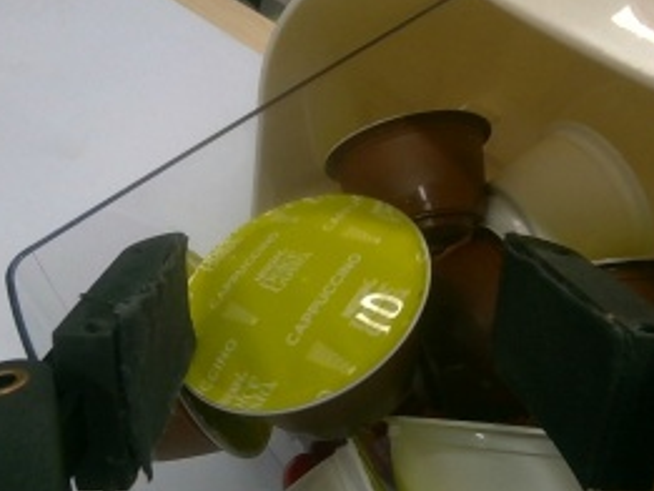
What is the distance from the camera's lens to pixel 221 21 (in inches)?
18.99

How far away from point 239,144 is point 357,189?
225 millimetres

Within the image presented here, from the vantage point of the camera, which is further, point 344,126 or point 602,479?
point 344,126

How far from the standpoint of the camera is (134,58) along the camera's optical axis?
409 millimetres

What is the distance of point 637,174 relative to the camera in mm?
155

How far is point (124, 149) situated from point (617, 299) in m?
0.33

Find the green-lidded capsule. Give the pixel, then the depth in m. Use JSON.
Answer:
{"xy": [309, 301], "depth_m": 0.091}

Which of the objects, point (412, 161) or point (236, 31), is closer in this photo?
point (412, 161)

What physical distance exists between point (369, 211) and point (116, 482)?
6.2 centimetres

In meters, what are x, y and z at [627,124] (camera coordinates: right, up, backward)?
(0.084, 0.034, -0.156)

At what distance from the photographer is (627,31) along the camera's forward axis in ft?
0.28

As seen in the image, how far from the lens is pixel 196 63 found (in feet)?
1.38

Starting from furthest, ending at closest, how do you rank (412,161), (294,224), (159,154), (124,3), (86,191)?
(124,3) → (159,154) → (86,191) → (412,161) → (294,224)

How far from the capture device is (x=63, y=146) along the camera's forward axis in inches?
13.21

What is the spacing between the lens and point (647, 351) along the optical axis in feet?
0.23

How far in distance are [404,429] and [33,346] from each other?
0.653ft

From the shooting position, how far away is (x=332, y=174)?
0.17m

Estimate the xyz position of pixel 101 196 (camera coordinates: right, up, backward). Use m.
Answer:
(-0.134, 0.029, -0.316)
